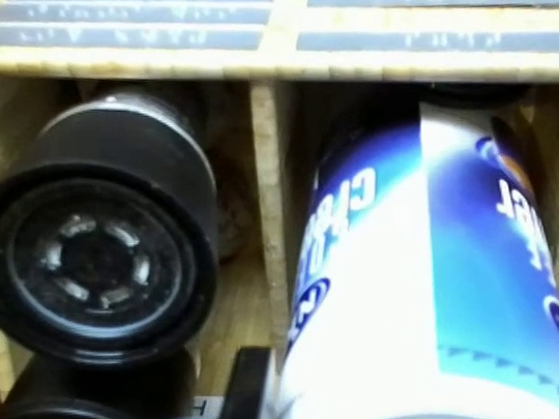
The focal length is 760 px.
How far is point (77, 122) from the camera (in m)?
0.192
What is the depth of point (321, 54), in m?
0.219
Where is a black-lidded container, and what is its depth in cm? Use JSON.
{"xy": [94, 223], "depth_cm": 18.4}
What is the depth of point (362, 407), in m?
0.156
